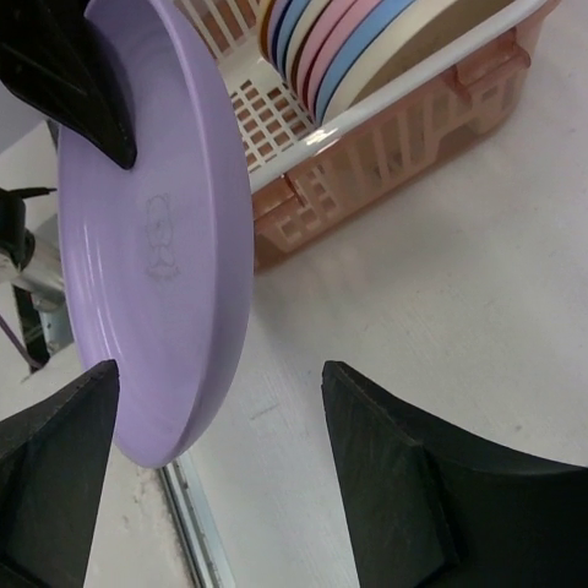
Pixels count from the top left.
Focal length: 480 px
is the dish rack at pixel x=314, y=177 within 0.19 metres of the gripper fingertips, measured straight-line? True or false?
Answer: False
Can you say whether the blue plate at pixel x=377, y=18 must move left to come in line with the gripper, which is not moving? True or false?
Answer: True
The dish rack at pixel x=314, y=177 is where the yellow plate at pixel x=429, y=25 has to end up. Which way does it move, left or right?
Answer: left
If someone slid the dish rack at pixel x=314, y=177 over to the yellow plate at pixel x=429, y=25, would it travel up or down in the frame?
Answer: up
Suppose the gripper extends 0.1 metres forward. Do the fingertips end up beyond the point level with the yellow plate at pixel x=429, y=25? True or false?
Answer: False
To reach the dish rack at pixel x=314, y=177, which vertical direction in the picture must the blue plate at pixel x=377, y=18 travel?
Answer: down
